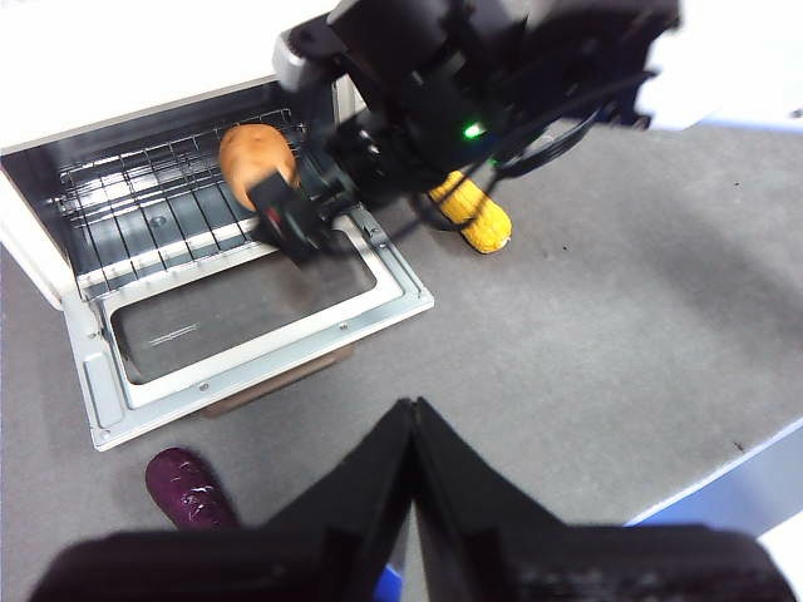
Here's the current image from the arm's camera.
Operator: The distance from the gripper fingertips to the orange-brown potato is what? Roughly is fine. Write numbers in words.
Robot: Forty-one centimetres.
